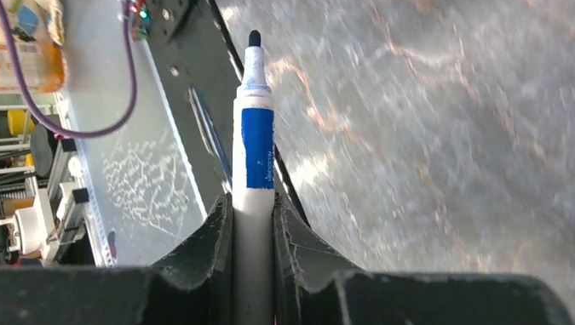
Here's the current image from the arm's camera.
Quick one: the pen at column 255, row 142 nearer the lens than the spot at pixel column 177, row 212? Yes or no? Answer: yes
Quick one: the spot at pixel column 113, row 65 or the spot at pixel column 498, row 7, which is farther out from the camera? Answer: spot at pixel column 113, row 65
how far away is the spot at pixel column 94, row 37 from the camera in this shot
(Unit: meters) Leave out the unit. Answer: 0.534
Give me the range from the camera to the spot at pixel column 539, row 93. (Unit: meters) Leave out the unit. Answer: 0.156
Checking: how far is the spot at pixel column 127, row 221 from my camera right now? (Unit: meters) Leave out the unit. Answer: 0.517
